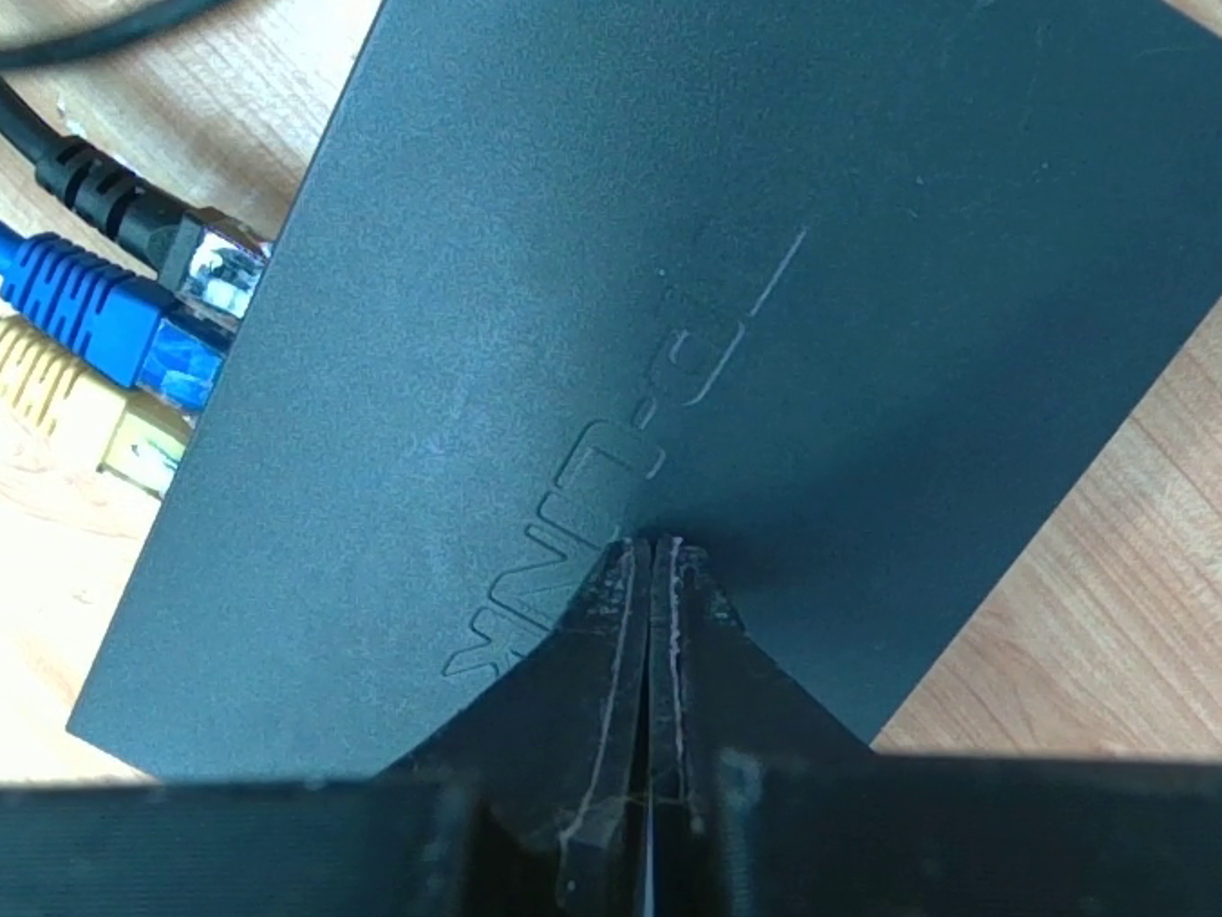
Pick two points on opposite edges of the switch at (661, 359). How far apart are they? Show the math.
Real size: about 9.6 cm
Edges: (298, 196), (1039, 529)
Size in pixels = sqrt((1039 - 298)^2 + (529 - 196)^2) = 812 px
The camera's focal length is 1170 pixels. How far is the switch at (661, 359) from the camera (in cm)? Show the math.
Distance = focal length * real size / size in pixels = 1170 * 9.6 / 812 = 13.8 cm
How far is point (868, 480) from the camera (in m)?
0.141
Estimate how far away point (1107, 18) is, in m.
0.121
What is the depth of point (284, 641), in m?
0.155
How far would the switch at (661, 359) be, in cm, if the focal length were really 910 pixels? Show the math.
Distance = focal length * real size / size in pixels = 910 * 9.6 / 812 = 10.8 cm
